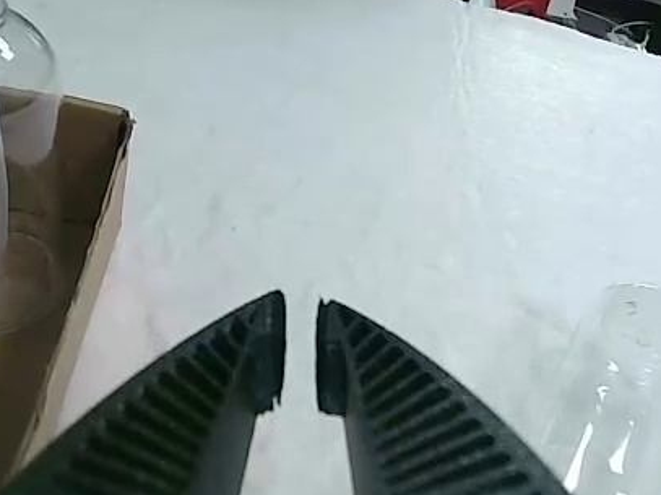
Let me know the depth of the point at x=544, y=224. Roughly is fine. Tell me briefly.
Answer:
Seen from the camera, the point at x=544, y=224 lies at a depth of 12 inches.
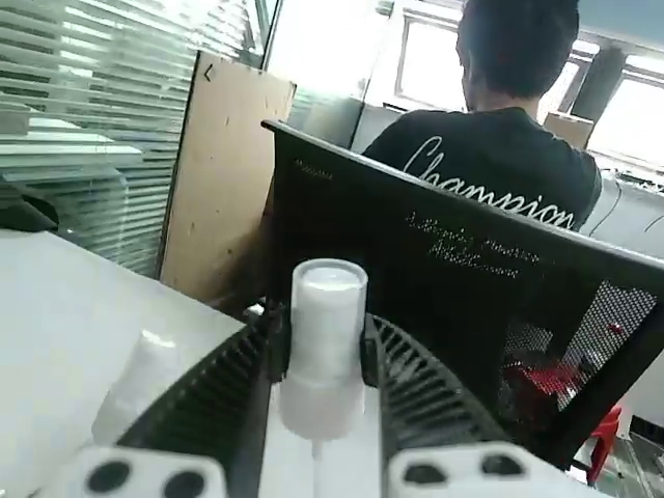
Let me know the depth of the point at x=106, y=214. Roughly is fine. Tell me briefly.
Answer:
Seen from the camera, the point at x=106, y=214 lies at a depth of 40 inches.
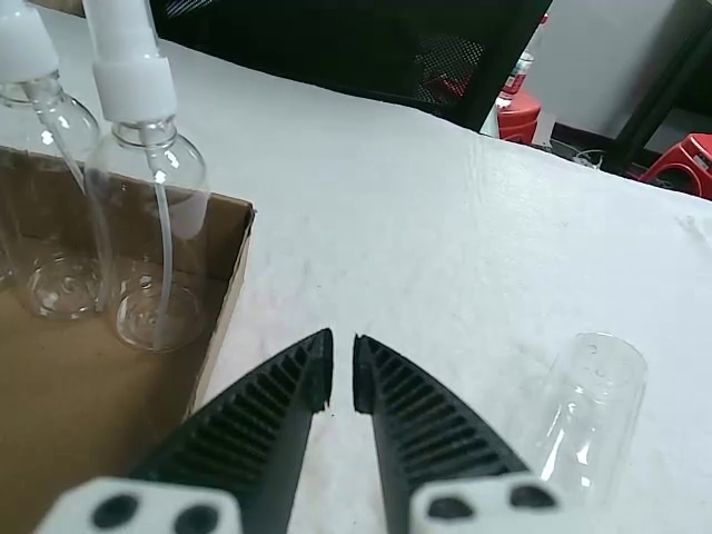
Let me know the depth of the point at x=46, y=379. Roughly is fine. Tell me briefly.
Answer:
Seen from the camera, the point at x=46, y=379 lies at a depth of 8 inches.
